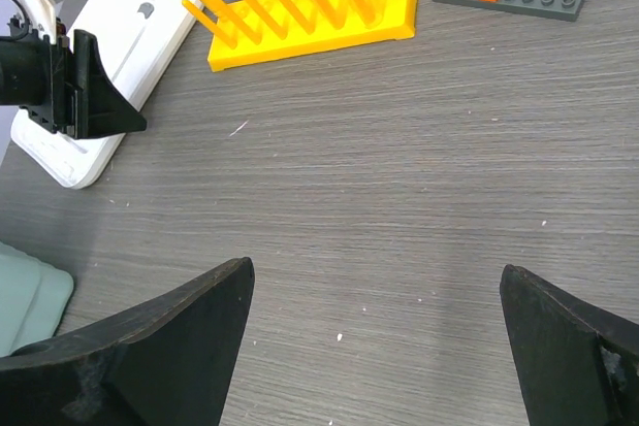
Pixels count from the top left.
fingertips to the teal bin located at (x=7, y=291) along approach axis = 133 mm
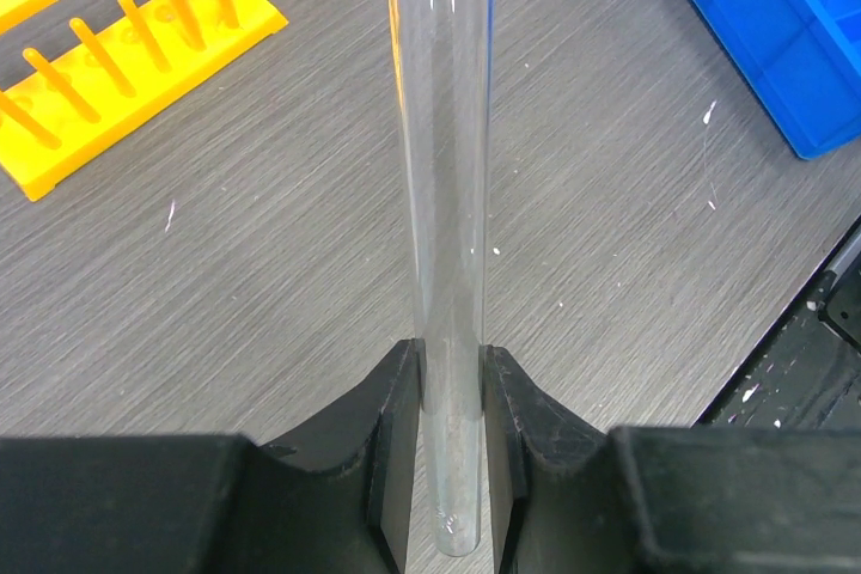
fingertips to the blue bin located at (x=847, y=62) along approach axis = 283 mm
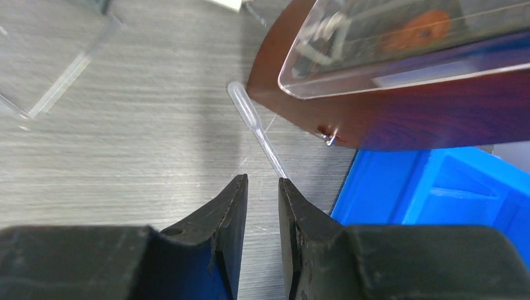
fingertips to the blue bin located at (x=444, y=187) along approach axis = 61 mm
